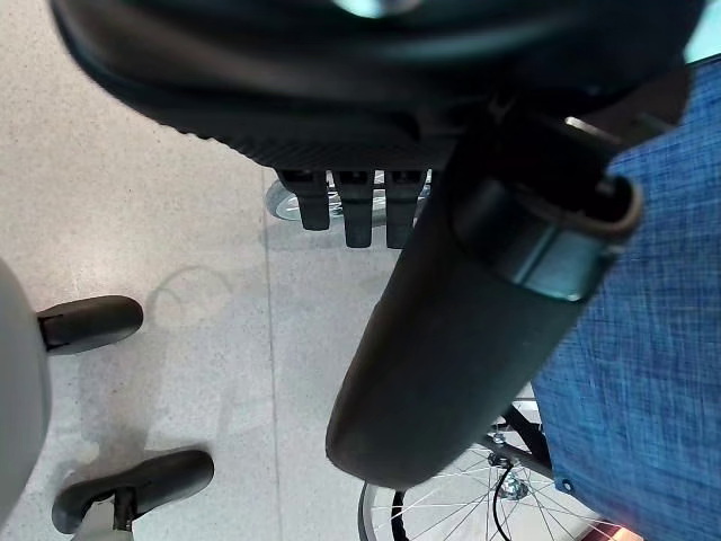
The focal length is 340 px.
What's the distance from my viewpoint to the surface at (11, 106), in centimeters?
46.3 cm
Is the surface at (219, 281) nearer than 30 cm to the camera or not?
No
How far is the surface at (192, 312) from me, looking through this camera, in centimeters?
56.5 cm
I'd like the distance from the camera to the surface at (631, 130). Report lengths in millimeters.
42 mm
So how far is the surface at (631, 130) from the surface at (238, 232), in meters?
0.616 m
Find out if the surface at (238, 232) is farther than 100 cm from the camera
No
